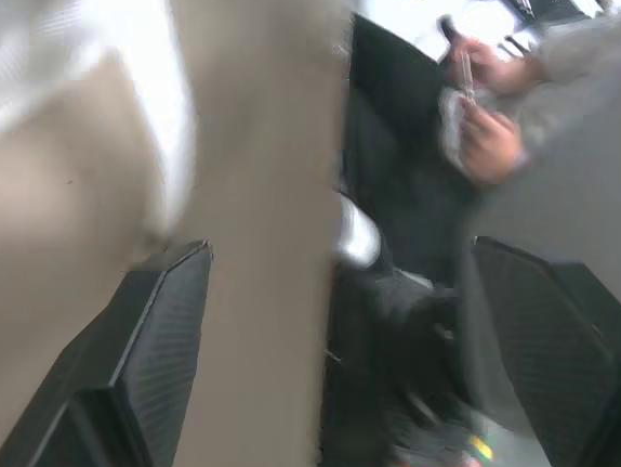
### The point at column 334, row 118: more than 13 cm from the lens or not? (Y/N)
Y

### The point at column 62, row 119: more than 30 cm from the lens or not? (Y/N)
N

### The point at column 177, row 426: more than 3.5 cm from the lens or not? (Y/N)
Y

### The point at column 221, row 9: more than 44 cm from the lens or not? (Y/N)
N

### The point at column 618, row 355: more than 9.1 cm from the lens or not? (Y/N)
N

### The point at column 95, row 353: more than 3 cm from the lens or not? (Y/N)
Y

